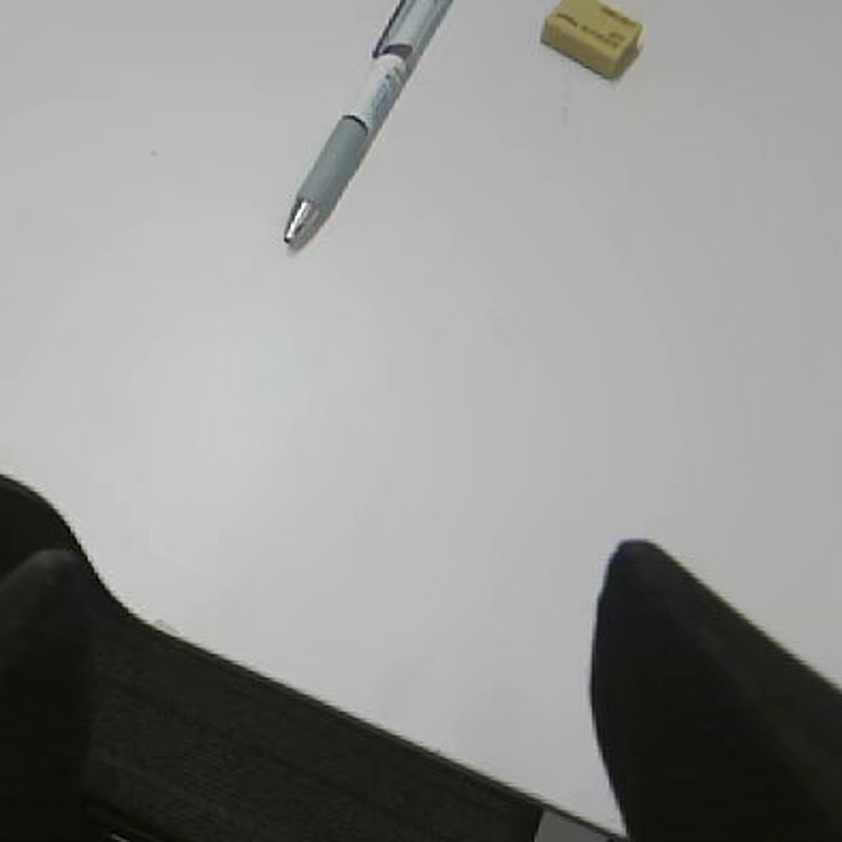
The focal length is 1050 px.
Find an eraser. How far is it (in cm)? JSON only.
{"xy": [584, 30], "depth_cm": 39.7}
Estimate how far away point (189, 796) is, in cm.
97.7
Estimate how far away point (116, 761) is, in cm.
98.8
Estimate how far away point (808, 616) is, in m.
0.32
